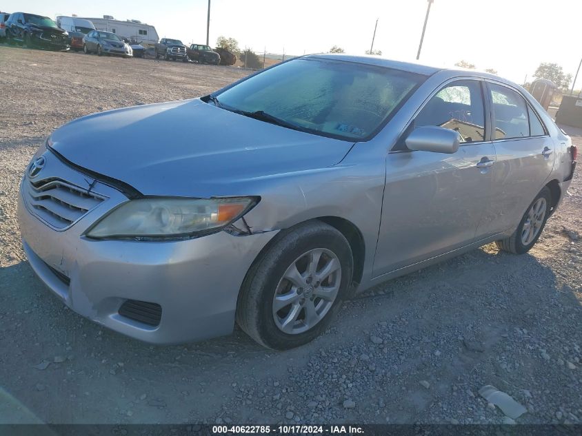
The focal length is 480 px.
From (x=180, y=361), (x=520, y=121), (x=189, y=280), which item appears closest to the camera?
(x=189, y=280)

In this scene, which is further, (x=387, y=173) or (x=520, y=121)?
(x=520, y=121)

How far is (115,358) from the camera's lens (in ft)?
8.33

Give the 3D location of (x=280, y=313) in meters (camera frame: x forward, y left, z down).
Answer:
(2.68, 0.06, 0.53)

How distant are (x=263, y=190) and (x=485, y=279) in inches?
103

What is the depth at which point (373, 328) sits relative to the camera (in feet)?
10.2

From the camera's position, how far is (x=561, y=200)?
16.2 feet

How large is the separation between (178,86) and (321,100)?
13.1 meters

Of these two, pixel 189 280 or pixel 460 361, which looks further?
pixel 460 361

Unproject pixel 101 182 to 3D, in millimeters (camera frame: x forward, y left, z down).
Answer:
(2274, 903, -167)

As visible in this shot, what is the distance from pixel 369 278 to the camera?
121 inches

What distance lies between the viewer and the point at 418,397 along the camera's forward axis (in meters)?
2.54

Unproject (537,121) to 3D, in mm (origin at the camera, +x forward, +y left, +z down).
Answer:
(4362, -2250, -881)

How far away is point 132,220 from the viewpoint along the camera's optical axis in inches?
85.1

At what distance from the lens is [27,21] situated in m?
23.7

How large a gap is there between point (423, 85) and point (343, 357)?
6.06 feet

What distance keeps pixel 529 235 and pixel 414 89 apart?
2445 mm

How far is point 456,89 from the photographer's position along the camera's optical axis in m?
3.49

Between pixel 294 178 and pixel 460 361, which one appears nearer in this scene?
pixel 294 178

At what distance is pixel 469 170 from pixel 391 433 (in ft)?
6.35

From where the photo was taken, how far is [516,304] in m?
3.71

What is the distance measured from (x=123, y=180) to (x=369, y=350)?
5.64 ft

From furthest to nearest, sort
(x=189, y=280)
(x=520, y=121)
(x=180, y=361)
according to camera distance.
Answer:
(x=520, y=121) > (x=180, y=361) > (x=189, y=280)
